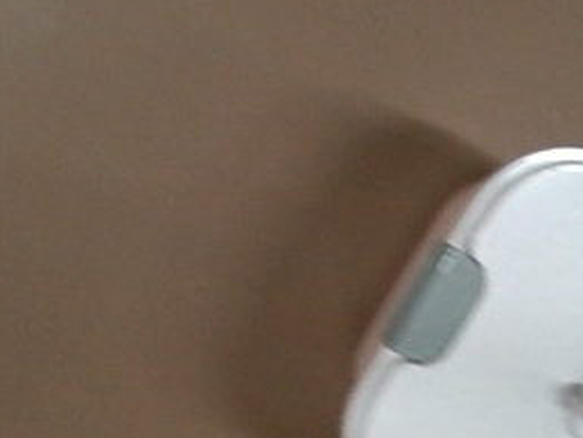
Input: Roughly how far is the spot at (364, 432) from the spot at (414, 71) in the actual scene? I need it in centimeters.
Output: It comes to 25.9 centimeters.
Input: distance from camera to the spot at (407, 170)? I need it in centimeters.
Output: The camera is 61.4 centimeters from the spot at (407, 170).
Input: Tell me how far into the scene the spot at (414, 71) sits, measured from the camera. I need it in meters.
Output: Looks like 0.606 meters.
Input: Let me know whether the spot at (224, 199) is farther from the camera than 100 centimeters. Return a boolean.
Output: false
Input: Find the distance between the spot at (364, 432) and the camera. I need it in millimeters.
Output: I'd estimate 475 millimeters.
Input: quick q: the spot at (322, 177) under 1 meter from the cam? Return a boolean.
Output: true
